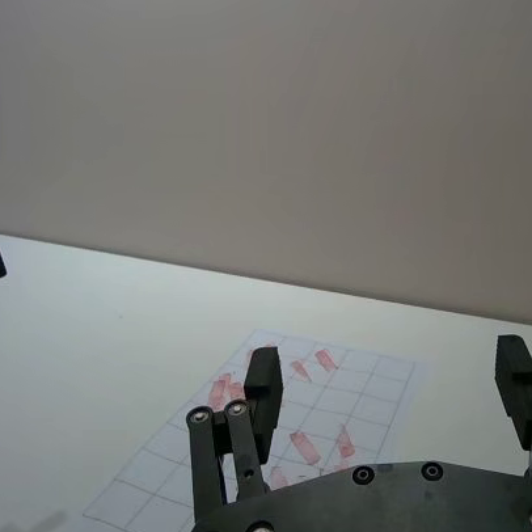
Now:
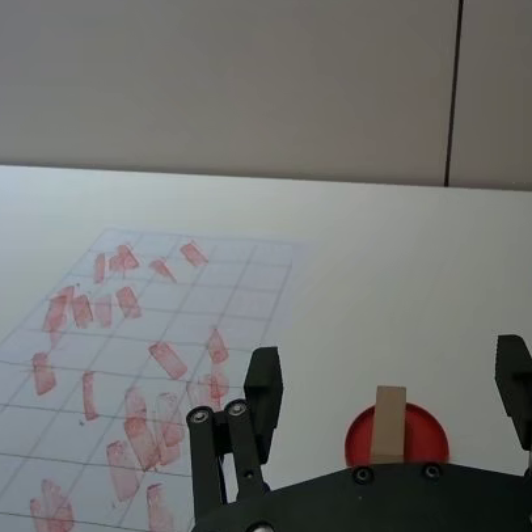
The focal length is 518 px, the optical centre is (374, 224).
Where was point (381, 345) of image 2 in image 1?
[486, 464]
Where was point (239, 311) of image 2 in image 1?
[363, 414]
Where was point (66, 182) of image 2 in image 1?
[226, 285]
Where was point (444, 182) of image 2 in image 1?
out of view
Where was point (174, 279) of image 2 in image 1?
[311, 379]
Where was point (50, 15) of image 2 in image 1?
[244, 159]
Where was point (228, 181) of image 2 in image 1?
[356, 300]
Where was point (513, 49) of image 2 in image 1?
out of view
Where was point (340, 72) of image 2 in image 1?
[462, 221]
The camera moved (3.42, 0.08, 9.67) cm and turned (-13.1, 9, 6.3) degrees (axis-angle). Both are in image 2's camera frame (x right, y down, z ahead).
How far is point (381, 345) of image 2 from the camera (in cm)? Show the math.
In image 1: (486, 464)
Lens distortion: small
Corrected for the turn = (486, 464) rotated by (13.1, -9, -6.3) degrees = (415, 320)
Parallax in x = 415 - 381 = 34 px
Pixels from centre = 415 - 374 = 41 px
Depth = (focal length * move right - pixels from centre * move ahead) / parallax = (518 * 3.42 - 41 * 9.67) / 34 = (1771.56 - 396.47) / 34 = 1375.09 / 34 = 40.4 cm
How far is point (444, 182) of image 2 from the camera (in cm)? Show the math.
In image 1: out of view, so can't triangulate
Estimated depth ~ 57.2 cm
